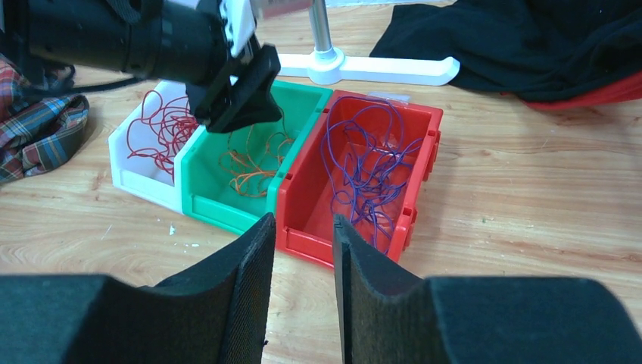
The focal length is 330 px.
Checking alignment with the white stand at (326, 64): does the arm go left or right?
right
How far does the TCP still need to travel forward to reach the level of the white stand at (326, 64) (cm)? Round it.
35
